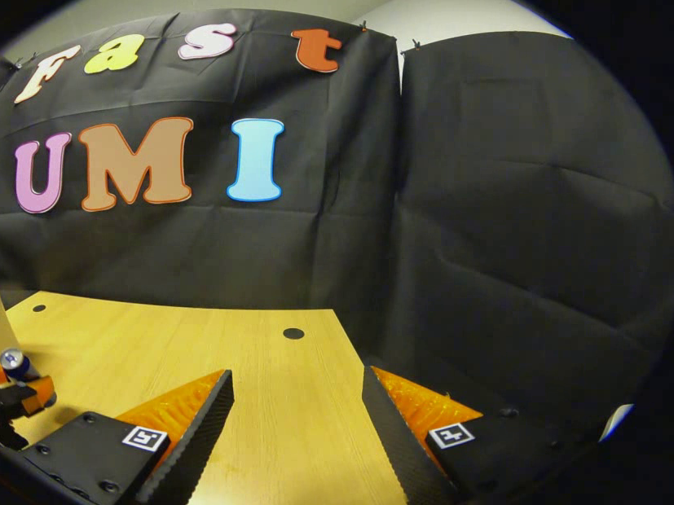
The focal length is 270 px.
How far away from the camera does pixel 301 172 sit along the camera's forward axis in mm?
786

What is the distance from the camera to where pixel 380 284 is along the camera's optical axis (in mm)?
944

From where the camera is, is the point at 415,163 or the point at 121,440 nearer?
the point at 121,440

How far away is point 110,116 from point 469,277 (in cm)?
121.8

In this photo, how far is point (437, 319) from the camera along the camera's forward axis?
2.418 feet

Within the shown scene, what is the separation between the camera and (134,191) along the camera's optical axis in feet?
2.027

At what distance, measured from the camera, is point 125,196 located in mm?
611

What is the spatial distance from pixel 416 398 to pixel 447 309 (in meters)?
0.674

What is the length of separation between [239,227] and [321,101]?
555 mm

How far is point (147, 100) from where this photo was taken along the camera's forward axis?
0.567 metres

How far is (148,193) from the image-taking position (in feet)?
2.094

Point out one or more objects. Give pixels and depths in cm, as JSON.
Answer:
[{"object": "tabletop", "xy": [265, 416], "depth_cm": 34.2}]

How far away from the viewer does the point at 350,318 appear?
926 mm

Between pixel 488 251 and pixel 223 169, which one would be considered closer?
pixel 488 251

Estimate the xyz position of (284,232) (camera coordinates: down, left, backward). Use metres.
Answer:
(-0.071, 0.154, -0.800)

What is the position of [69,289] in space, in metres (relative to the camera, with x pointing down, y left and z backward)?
(0.117, 0.917, -0.572)

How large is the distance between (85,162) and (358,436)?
1.093 m
